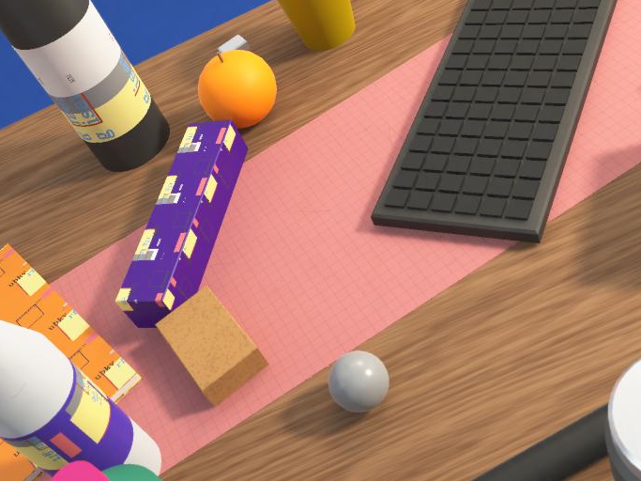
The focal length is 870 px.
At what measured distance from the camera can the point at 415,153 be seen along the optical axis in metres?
0.684

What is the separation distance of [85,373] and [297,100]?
1.023ft

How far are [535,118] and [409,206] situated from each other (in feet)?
0.393

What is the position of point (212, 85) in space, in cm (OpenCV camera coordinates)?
(-9.4, -13.6, 76.0)

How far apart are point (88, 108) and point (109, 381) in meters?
0.252

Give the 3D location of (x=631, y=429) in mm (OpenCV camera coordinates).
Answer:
(134, 81, 371)

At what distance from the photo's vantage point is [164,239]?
0.687 m

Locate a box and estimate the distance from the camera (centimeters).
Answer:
(211, 346), 62.1 centimeters

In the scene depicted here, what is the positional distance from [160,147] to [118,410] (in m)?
0.324

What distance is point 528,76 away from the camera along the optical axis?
700 millimetres

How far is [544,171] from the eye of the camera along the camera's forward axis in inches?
24.91

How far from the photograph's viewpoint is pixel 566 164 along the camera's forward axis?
2.126ft

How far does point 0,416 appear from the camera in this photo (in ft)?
1.601

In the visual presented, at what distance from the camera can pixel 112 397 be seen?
0.646 meters

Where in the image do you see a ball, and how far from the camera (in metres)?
[358,381], 0.547 metres

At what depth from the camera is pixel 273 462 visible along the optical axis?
57.3 centimetres
